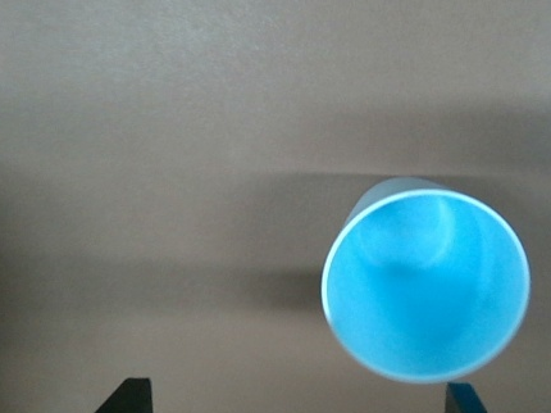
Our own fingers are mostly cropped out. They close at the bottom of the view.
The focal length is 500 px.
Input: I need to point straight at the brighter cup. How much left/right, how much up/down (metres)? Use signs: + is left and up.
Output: [-0.06, +0.02]
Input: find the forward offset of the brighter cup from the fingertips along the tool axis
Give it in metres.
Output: 0.10
